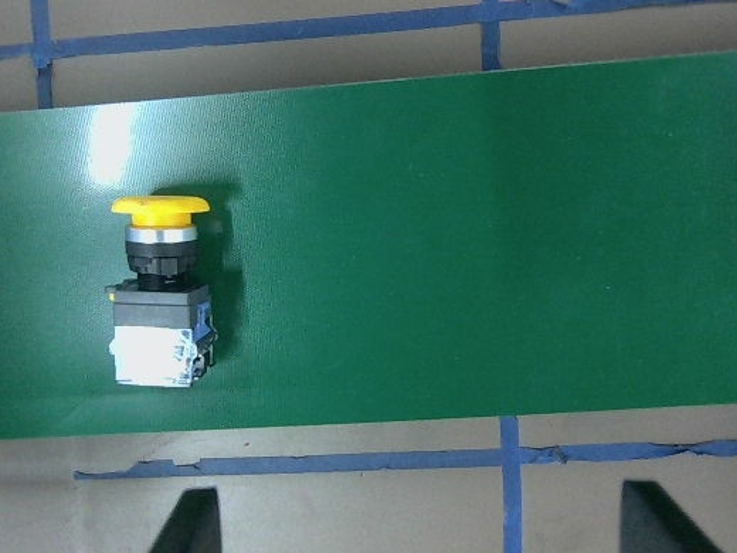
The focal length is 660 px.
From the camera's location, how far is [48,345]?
1.000 feet

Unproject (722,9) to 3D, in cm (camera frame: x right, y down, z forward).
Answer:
(18.2, -13.8, 33.1)

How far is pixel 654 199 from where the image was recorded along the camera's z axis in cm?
27.8

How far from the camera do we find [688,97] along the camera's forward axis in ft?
0.892

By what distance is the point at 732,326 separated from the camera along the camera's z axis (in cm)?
28.1

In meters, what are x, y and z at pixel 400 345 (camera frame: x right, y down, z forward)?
(0.014, 0.031, 0.292)

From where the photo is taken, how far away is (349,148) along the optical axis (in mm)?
285

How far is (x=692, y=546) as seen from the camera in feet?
0.384

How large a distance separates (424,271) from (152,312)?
0.117m

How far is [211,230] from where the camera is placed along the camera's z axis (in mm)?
294

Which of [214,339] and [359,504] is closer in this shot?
[214,339]

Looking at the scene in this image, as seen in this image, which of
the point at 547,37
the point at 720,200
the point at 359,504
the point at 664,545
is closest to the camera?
the point at 664,545

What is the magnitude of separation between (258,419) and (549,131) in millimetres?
180

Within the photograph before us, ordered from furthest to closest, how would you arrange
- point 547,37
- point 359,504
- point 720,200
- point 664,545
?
point 359,504
point 547,37
point 720,200
point 664,545

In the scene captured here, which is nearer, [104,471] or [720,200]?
[720,200]

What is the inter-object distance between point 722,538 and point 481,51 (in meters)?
0.297

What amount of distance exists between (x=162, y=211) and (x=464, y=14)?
0.187m

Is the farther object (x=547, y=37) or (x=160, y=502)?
(x=160, y=502)

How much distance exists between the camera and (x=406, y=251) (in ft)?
0.946

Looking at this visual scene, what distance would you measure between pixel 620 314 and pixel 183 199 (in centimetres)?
19.5

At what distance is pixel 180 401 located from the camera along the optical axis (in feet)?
0.989

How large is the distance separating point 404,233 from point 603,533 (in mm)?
214

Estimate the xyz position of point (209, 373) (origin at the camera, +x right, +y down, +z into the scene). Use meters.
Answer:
(-0.073, 0.044, 0.300)
